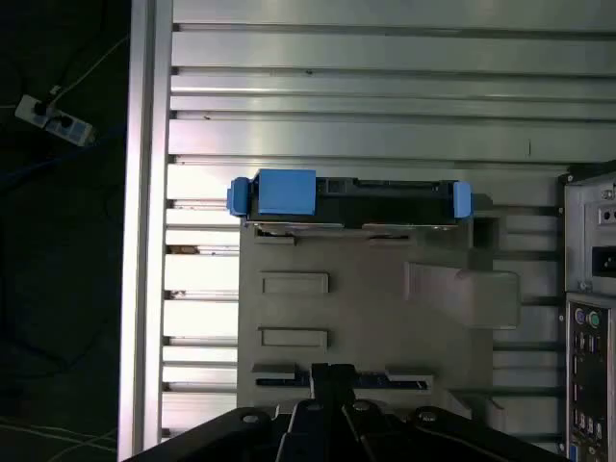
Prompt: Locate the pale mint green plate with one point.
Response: not in the image

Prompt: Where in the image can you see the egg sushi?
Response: not in the image

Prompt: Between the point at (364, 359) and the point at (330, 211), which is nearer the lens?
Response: the point at (330, 211)

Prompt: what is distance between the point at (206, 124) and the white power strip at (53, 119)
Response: 106.1 cm

